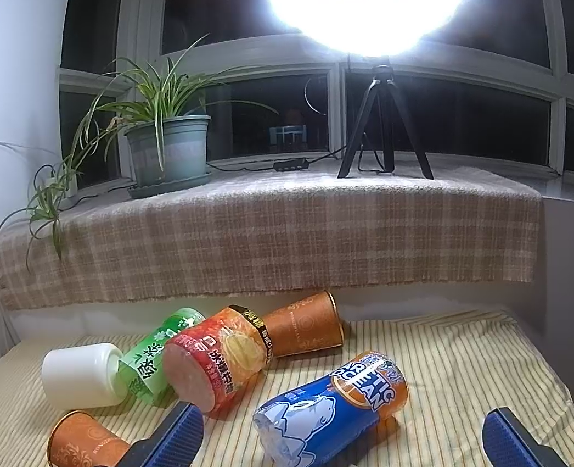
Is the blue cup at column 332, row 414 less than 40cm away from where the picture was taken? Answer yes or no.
yes

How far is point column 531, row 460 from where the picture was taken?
Point column 531, row 460 sits about 5.5cm away.

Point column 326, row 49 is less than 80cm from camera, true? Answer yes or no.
no

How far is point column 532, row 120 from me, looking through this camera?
Around 99.6cm.

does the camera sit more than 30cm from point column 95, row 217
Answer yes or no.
yes

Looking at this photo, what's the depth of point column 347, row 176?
Depth: 46.5cm.

